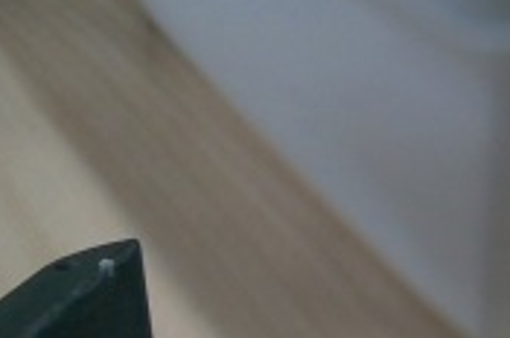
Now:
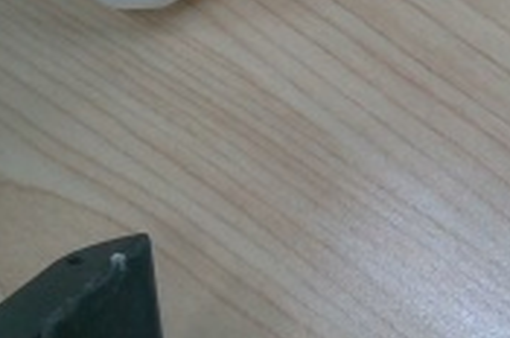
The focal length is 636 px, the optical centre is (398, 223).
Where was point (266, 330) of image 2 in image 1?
out of view
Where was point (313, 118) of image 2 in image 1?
out of view
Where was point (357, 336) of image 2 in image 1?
out of view
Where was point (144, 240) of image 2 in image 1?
on the gripper
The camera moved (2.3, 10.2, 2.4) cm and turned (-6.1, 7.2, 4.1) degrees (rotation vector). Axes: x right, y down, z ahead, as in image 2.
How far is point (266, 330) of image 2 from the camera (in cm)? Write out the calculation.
In image 1: out of view, so can't triangulate
Estimated depth ≈ 10.1 cm
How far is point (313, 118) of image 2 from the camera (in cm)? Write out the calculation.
In image 1: out of view, so can't triangulate
Estimated depth ≈ 12.0 cm
